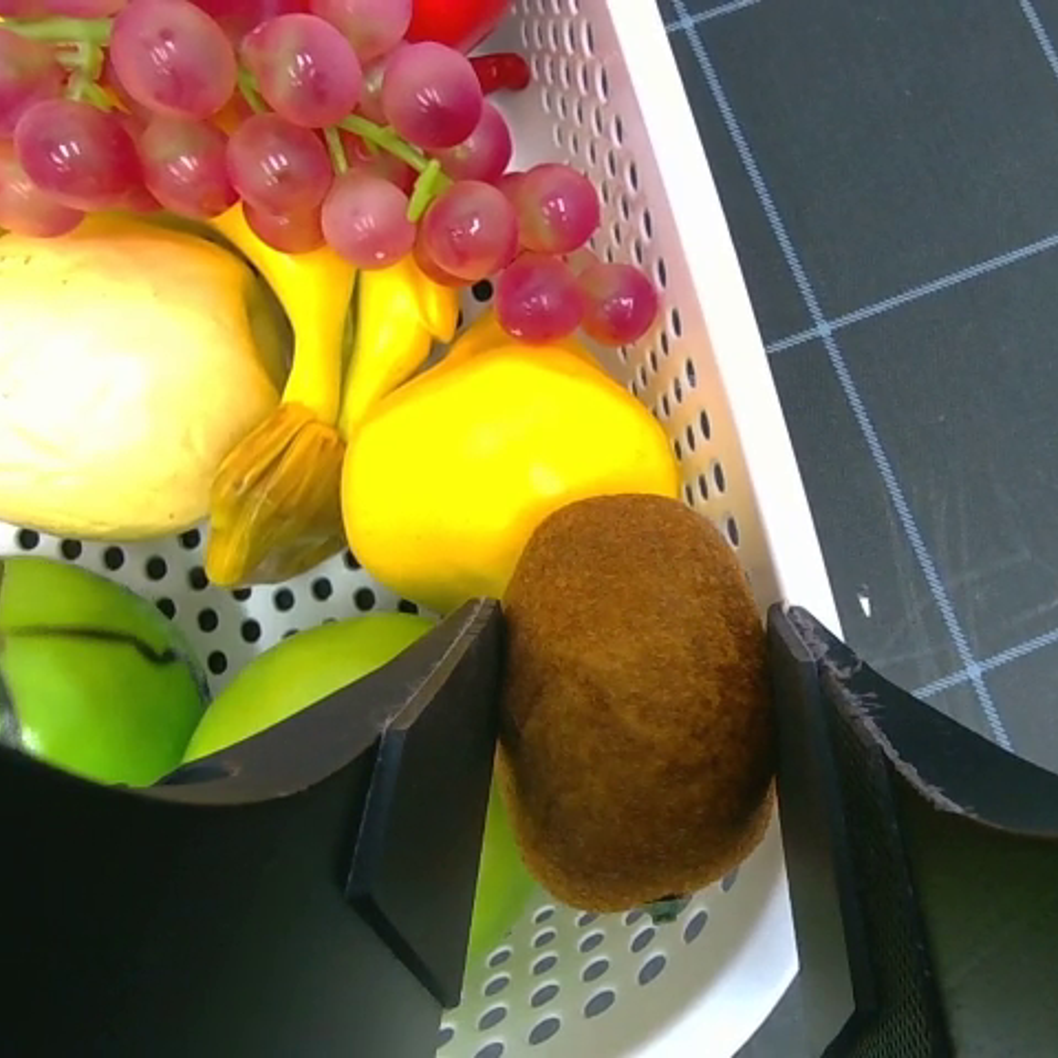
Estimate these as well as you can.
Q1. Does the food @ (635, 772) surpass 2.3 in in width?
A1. Nope

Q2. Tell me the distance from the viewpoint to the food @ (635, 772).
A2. 12.3 cm

